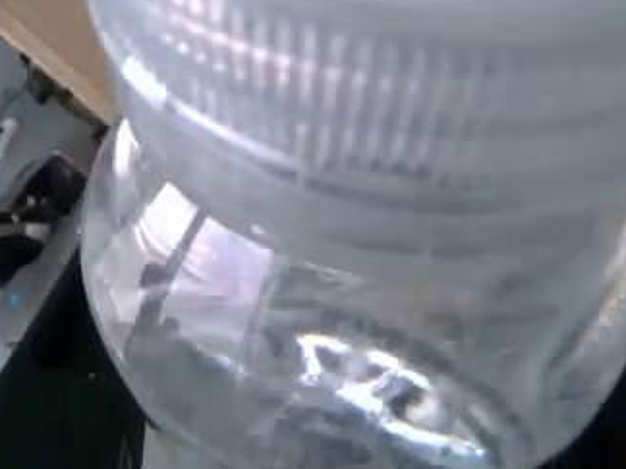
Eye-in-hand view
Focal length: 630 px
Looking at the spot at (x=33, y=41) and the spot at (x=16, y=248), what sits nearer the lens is the spot at (x=33, y=41).
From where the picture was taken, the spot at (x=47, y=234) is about 1.70 m away.
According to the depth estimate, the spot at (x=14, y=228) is 1.66 m from the camera.
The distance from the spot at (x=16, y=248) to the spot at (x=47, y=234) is 0.10 m.
